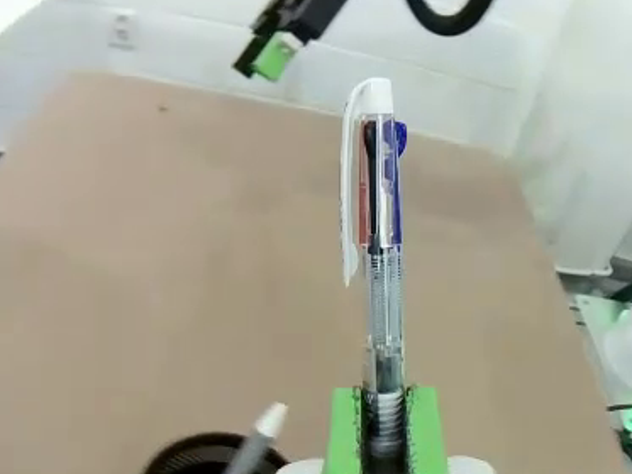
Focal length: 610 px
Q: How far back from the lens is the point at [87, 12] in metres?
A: 1.63
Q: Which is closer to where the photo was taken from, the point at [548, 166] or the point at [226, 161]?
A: point at [226, 161]
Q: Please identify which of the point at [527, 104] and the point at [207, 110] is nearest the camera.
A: point at [207, 110]
